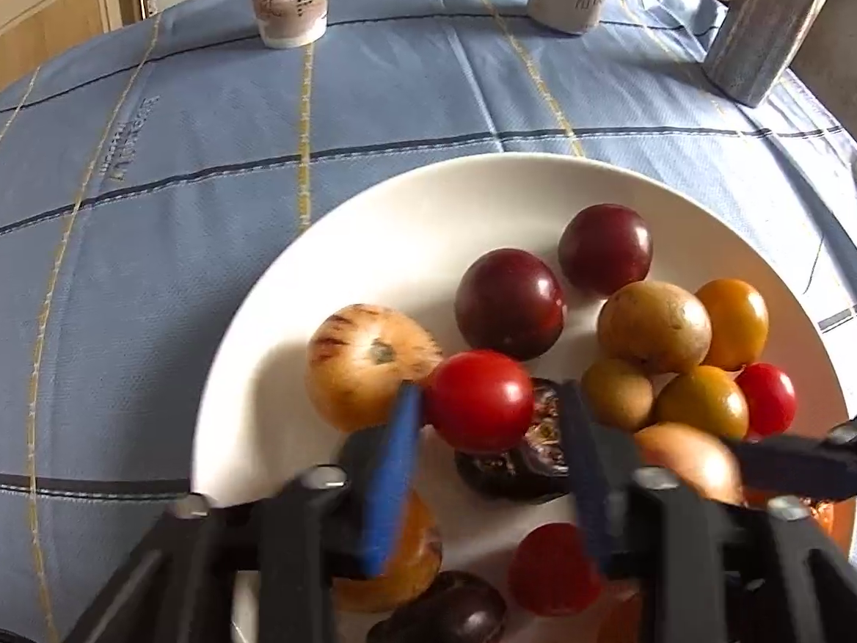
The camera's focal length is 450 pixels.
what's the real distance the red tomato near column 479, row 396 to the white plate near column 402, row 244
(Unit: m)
0.084 meters

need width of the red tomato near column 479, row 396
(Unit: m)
0.028 meters

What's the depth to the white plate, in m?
0.175 meters

